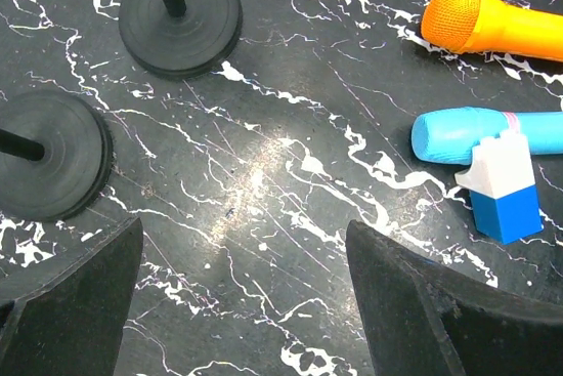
In a selfie-style mirrored version of this photo, is the orange microphone on the left side? -> yes
If this image were displayed mirrored, would the orange microphone show up on the left or right half? -> left
